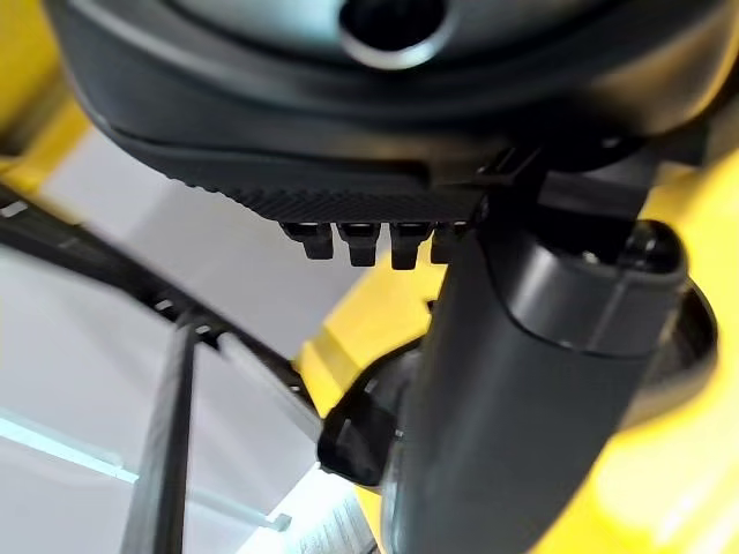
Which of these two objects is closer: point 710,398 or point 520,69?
point 520,69

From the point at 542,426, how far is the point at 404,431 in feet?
0.125

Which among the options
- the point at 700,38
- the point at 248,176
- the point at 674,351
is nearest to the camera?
the point at 700,38

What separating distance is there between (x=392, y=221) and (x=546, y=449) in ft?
0.198

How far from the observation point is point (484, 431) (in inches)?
2.86

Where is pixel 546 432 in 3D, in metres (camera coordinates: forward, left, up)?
(0.070, -0.032, -0.028)

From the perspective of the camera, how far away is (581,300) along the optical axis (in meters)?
0.057

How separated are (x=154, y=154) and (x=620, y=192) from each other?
7.7cm

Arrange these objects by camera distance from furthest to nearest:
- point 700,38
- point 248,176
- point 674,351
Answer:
point 674,351 > point 248,176 > point 700,38

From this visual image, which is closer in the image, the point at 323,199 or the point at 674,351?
the point at 323,199

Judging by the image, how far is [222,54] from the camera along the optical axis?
4.4 cm

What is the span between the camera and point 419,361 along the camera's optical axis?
86mm

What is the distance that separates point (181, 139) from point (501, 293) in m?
0.059

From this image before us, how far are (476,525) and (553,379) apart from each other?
0.049m

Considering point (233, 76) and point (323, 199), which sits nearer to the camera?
point (233, 76)

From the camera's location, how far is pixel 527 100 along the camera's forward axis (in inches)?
1.82

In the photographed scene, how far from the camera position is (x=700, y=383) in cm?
20.1

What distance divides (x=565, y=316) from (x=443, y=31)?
45mm

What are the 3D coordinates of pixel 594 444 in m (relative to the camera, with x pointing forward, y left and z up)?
(0.071, -0.042, -0.030)

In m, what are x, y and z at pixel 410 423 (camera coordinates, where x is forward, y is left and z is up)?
(0.091, -0.006, -0.033)

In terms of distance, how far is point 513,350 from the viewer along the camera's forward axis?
0.064 meters

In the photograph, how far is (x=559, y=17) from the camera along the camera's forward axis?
40 millimetres

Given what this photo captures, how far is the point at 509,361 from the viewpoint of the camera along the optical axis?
65 mm
